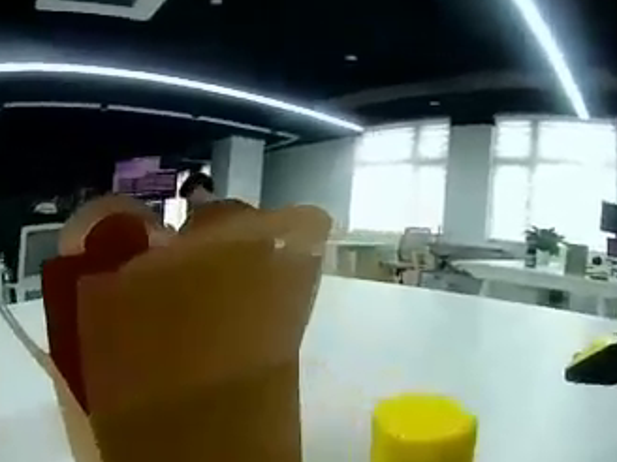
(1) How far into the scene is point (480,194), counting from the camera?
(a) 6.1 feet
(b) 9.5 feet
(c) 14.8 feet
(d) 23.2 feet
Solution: (c) 14.8 feet
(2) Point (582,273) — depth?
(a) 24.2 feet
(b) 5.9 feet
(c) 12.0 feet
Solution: (b) 5.9 feet
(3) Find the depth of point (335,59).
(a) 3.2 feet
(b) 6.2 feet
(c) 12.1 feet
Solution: (c) 12.1 feet
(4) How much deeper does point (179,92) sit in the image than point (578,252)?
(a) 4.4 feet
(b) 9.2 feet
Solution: (b) 9.2 feet
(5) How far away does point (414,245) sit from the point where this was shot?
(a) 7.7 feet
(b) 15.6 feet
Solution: (b) 15.6 feet
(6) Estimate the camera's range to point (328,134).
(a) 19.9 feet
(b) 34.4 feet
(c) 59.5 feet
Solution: (a) 19.9 feet
